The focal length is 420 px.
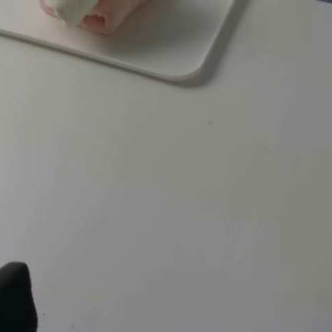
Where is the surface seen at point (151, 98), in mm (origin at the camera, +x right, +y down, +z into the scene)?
(-17, -77, 482)

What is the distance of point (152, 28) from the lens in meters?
0.561

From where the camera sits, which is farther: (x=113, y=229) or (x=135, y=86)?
(x=135, y=86)

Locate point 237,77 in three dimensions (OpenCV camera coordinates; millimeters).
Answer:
(86, -105, 502)

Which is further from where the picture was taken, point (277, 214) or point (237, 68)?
point (237, 68)

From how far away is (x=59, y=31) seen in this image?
1.816ft

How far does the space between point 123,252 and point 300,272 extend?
158 millimetres

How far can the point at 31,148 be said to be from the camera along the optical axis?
0.441 metres

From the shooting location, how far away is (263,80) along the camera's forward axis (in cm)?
50.1

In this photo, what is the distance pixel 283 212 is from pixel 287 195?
0.020m

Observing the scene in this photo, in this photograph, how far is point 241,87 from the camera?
49.4 centimetres

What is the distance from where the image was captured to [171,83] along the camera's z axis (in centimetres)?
49.6

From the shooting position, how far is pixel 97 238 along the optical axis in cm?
38.5

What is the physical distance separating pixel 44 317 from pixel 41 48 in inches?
12.72

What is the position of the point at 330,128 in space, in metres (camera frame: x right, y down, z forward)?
(0.181, -0.042, 0.461)

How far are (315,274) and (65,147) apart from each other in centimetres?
27.3

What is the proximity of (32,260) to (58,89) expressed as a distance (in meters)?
0.203

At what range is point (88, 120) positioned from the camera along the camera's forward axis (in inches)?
18.22

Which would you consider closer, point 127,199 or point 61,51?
point 127,199

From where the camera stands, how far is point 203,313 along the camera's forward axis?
13.61 inches

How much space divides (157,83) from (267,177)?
0.172m
